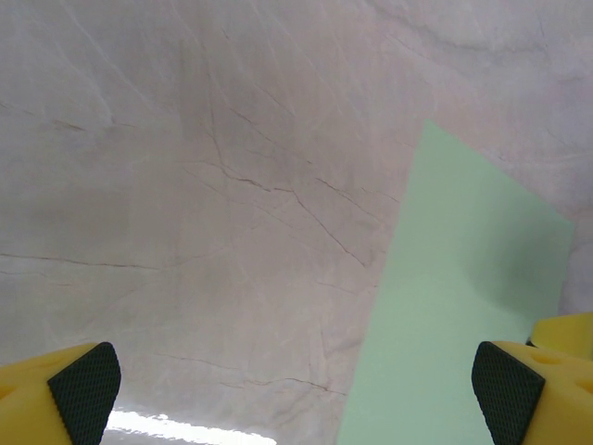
Q: i need the depth for the point at [255, 27]
In cm, please.
A: 17 cm.
Q: Is the point at [443, 300] nearer than 34 cm to the camera or not?
A: Yes.
Q: the depth at the point at [122, 320]? In cm, please.
A: 14 cm.
Q: Estimate the camera's range to the point at [356, 278]. In cm, please.
A: 20 cm.
Q: What distance separates the point at [106, 17] from the camera? In cm, please.
A: 14 cm.
Q: the camera and the point at [115, 39] more than 8.8 cm apart?
A: Yes.
